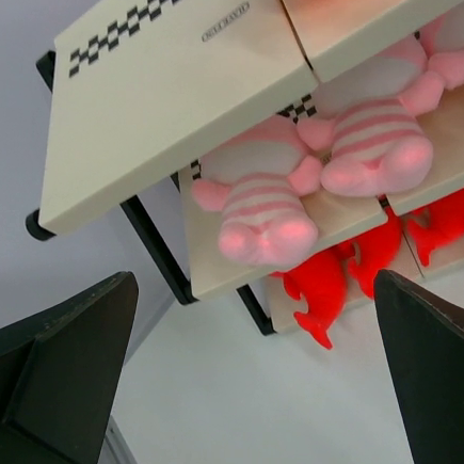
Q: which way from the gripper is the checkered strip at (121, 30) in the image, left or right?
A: Left.
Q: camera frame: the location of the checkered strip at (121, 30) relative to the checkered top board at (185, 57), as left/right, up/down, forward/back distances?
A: 7cm to the left, 5cm up and 7cm forward.
